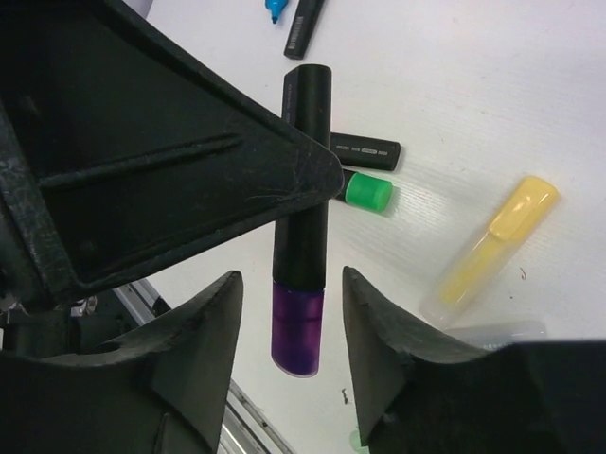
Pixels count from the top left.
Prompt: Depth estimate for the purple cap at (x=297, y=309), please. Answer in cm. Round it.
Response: Somewhere near 12 cm.

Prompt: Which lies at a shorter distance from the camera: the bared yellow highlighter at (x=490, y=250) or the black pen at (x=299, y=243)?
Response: The black pen is in front.

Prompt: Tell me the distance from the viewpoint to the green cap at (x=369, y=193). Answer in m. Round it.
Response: I'd estimate 0.29 m.

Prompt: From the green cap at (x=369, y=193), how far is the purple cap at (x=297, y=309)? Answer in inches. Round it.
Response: It comes to 7 in.

